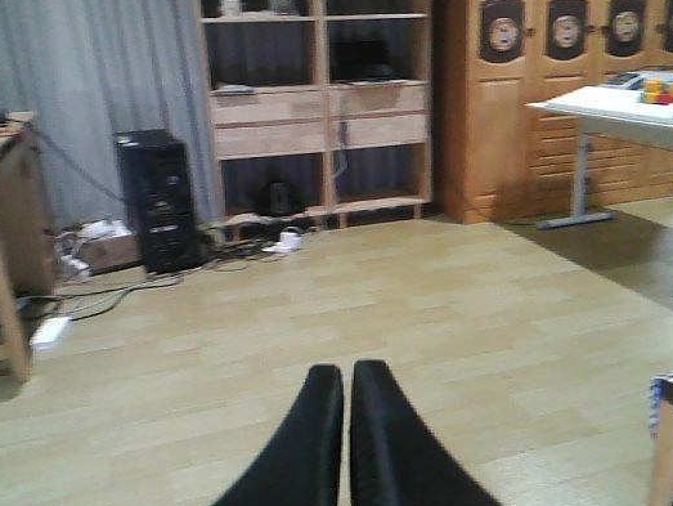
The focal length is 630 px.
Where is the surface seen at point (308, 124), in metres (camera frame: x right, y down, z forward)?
(-0.137, -0.625, 3.089)

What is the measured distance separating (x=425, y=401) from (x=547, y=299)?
83.4 cm

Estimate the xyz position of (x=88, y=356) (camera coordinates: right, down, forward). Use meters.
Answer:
(-0.835, 0.347, 2.177)

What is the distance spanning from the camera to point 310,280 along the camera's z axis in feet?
8.831

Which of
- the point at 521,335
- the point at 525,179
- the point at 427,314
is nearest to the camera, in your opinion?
the point at 521,335

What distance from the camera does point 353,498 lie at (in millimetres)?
104

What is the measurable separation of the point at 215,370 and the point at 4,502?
2.178 ft

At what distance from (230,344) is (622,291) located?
1.469m

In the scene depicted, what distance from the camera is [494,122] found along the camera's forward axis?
3.159 m

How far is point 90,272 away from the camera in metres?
2.876

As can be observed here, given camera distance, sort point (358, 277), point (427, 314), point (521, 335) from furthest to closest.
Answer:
point (358, 277) > point (427, 314) > point (521, 335)

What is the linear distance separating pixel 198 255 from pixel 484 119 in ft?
5.012

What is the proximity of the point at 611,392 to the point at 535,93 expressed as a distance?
1713mm

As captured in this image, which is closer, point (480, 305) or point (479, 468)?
point (479, 468)

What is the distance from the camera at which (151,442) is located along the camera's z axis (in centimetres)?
171.6

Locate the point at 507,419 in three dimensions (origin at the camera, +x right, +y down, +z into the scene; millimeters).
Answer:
(459, 446, 1715)

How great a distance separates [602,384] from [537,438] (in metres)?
0.456

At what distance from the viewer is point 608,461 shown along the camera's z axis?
1.618 meters

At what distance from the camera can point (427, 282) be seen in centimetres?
259.8

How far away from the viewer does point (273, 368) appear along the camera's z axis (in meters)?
2.017

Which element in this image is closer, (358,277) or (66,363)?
(66,363)

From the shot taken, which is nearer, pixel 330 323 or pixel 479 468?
pixel 479 468

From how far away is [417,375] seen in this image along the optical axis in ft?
6.336
